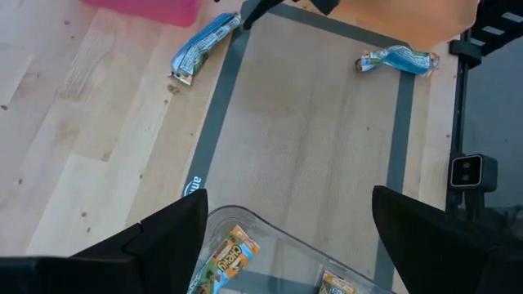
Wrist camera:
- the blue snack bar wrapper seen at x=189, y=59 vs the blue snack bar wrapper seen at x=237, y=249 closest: The blue snack bar wrapper seen at x=237, y=249
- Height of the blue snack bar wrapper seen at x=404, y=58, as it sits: 2.9 cm
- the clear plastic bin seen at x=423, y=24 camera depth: 39.6 cm
